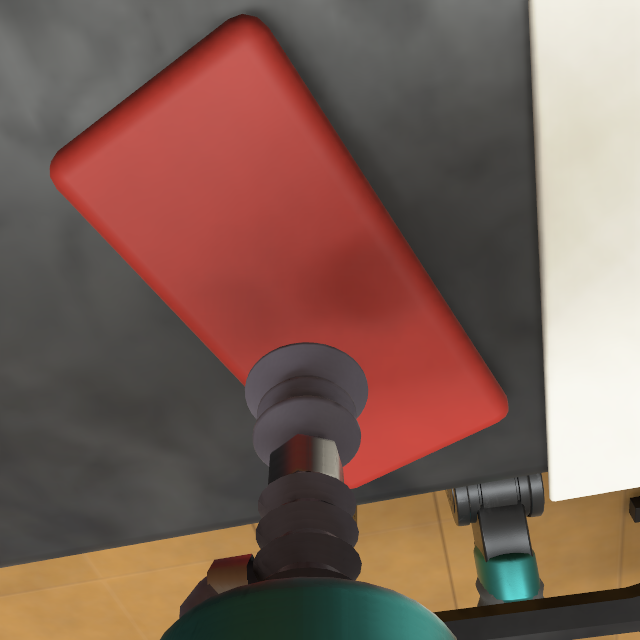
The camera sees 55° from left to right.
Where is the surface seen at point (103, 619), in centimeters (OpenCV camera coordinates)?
(-54.2, 75.0, 153.2)

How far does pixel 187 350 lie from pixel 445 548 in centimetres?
137.7

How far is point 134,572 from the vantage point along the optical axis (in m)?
1.430

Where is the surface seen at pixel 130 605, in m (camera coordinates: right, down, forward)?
(-0.465, 0.701, 1.502)

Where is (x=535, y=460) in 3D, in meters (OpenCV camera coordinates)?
(0.072, 0.047, 0.203)

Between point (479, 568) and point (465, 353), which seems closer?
point (465, 353)

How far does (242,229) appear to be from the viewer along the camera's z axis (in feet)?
0.466

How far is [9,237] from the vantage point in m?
0.155

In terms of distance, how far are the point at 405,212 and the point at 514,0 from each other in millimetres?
51

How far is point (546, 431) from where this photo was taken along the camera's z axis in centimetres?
19.4

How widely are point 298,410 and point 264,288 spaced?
0.166ft

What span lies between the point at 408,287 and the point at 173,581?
4.894ft

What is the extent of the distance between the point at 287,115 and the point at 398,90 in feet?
0.091

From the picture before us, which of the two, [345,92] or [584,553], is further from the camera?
[584,553]

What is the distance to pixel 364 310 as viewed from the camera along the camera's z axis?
15.5 cm

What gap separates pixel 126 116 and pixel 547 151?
9.5 centimetres

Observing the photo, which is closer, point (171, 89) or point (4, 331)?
point (171, 89)

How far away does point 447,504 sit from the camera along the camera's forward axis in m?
1.326

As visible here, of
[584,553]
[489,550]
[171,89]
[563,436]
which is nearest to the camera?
[171,89]

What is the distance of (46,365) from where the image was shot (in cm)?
17.7

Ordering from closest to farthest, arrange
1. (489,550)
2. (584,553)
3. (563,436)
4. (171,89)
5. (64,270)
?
1. (171,89)
2. (64,270)
3. (563,436)
4. (489,550)
5. (584,553)

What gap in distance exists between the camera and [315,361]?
11.6cm

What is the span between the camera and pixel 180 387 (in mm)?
183
